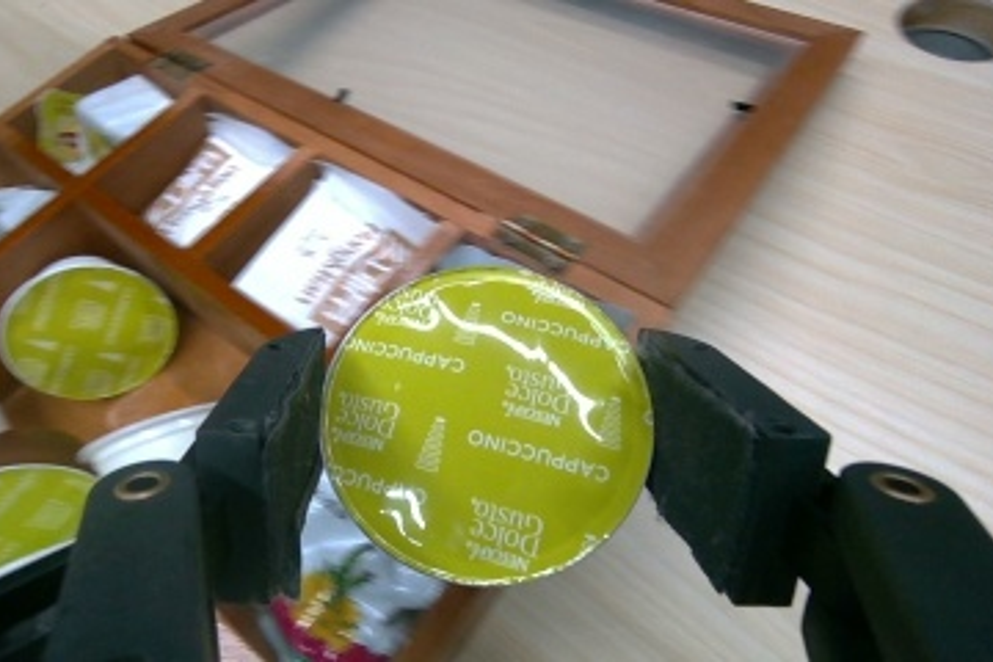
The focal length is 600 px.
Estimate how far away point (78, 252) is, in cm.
22.1
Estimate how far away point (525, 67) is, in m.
0.292
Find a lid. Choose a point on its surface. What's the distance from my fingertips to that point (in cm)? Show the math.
Where the fingertips would meet: at (473, 365), depth ≈ 11.2 cm
Lid: at (486, 415), depth ≈ 8.1 cm
Ahead = object depth − fingertip depth = 8.1 − 11.2 = -3.1 cm
Right of the fingertips ≈ -0.1 cm
Down from the fingertips ≈ 0.5 cm
Total distance = √(ahead² + right² + down²) = √((-3.1)² + (-0.1)² + 0.5²) = 3.1 cm
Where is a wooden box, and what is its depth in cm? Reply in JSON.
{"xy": [580, 128], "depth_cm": 26.7}
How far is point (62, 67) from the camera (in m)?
0.343
